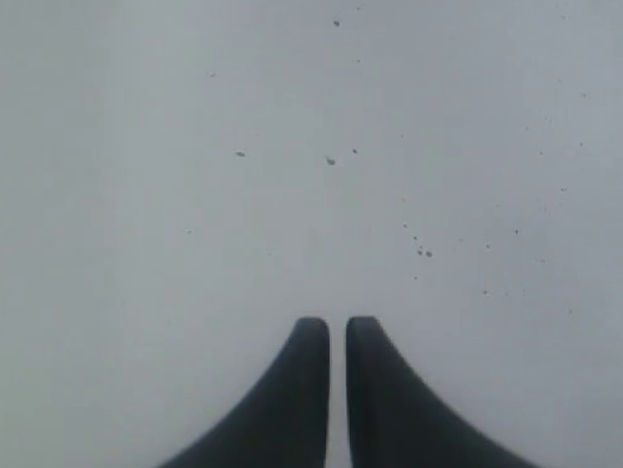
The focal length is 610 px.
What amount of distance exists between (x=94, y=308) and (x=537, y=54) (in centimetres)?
56.4

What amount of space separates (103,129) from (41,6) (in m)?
0.15

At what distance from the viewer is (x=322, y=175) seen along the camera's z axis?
2.222ft

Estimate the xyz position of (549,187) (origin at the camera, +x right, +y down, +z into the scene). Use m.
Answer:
(0.252, -0.049, 0.640)

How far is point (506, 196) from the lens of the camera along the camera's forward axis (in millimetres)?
645

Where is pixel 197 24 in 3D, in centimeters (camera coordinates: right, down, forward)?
(-12.6, -23.3, 68.6)

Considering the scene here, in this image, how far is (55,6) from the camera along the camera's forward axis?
27.30 inches

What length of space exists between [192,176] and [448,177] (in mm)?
284

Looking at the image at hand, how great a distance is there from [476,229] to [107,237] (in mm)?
409

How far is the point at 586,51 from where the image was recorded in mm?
639

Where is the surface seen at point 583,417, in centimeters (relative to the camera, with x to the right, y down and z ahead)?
(29.2, 19.7, 65.6)

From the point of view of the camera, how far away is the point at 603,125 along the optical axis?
25.10 inches

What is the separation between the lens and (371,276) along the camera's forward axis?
66.6cm

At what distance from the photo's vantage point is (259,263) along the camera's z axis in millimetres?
686

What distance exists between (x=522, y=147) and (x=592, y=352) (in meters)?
0.23

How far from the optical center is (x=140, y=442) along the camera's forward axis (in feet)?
2.35

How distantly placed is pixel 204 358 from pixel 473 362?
0.980 ft

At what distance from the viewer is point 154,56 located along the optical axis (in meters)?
0.69
